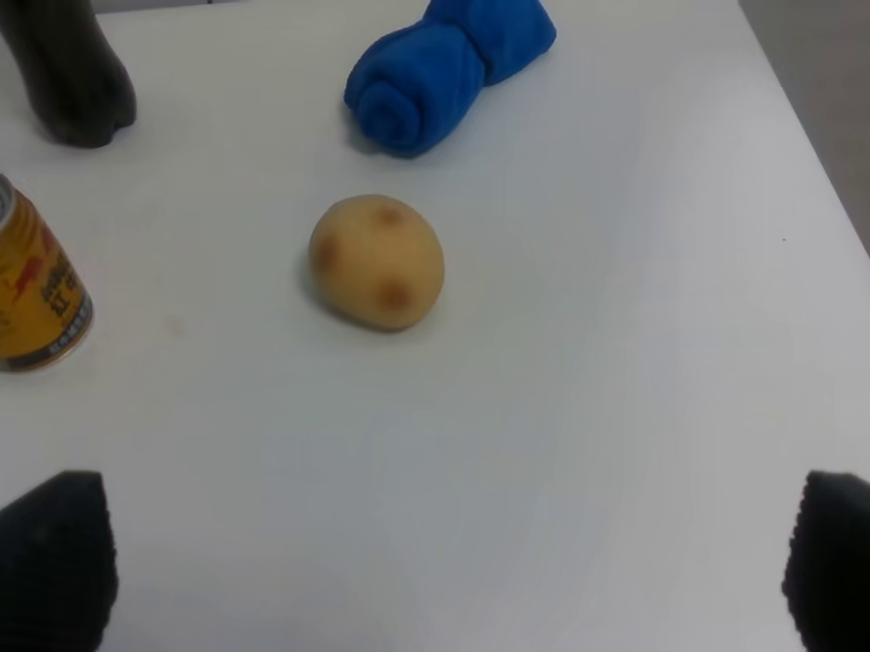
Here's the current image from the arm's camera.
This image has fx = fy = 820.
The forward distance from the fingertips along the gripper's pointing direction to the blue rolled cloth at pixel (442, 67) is 0.416m.
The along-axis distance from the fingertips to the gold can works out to 0.273m.
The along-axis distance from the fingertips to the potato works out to 0.290m.
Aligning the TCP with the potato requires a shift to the left.
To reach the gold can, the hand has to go left.
